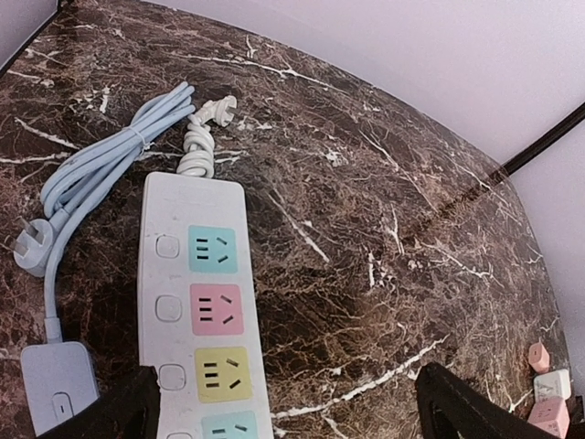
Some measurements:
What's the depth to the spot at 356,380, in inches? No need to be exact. About 10 in.
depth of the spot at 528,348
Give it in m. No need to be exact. About 0.41 m.
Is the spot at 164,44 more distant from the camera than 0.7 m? No.
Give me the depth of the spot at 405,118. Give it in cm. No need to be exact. About 54 cm.
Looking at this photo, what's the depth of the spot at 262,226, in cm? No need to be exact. About 28 cm.
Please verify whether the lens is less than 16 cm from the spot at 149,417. Yes.
